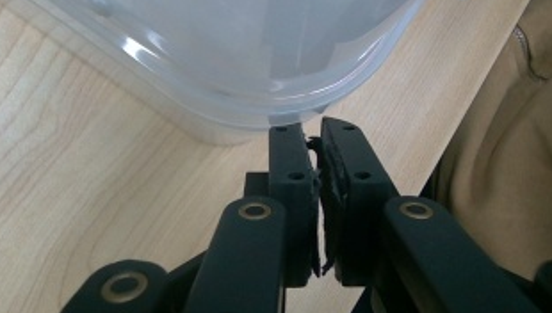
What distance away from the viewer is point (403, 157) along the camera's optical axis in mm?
232

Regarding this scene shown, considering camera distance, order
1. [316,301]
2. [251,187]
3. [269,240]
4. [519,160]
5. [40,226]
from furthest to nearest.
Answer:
[519,160], [316,301], [40,226], [251,187], [269,240]

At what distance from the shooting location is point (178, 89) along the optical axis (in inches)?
8.06

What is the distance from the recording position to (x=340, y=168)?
9.3cm

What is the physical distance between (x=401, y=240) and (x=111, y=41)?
7.36 inches

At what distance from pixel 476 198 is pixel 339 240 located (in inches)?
8.14

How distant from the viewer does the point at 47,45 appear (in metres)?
0.195

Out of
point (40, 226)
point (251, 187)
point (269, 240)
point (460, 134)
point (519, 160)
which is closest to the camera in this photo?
point (269, 240)

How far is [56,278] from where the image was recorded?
190 mm

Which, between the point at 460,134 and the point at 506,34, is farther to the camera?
the point at 460,134

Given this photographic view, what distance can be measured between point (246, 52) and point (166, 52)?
4.3 centimetres

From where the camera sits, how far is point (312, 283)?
21.6cm

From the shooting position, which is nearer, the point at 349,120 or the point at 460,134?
the point at 349,120

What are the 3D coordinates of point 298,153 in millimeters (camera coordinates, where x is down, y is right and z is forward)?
(-1, 6, 100)

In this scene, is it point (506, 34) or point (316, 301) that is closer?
point (316, 301)

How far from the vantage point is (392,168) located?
230mm

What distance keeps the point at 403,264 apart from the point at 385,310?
16 mm

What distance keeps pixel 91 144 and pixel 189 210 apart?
0.195ft

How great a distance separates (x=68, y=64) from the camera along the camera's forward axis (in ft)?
0.645

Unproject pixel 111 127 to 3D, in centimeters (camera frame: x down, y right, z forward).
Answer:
(-1.5, -8.4, 19.9)

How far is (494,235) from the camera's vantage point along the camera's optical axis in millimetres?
243

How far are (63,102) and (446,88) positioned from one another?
0.219 metres

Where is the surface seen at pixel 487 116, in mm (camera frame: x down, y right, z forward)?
(-29, 151, 272)
